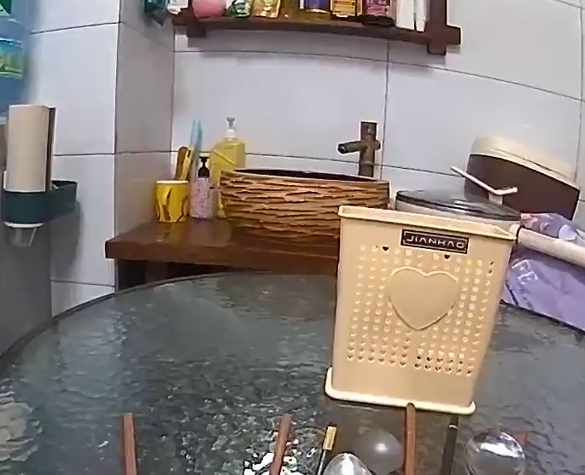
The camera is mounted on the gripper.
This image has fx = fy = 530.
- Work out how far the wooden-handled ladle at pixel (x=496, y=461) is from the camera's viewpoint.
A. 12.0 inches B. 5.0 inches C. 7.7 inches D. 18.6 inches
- A
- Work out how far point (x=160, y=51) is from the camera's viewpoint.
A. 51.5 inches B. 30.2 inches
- A
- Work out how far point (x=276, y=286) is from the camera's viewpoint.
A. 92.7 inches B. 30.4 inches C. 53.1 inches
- B
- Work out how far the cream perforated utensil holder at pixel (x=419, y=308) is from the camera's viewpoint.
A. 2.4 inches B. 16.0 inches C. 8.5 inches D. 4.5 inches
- B
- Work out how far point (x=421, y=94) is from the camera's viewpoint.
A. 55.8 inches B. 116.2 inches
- A
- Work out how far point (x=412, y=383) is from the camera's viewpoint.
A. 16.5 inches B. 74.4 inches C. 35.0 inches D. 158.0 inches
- A
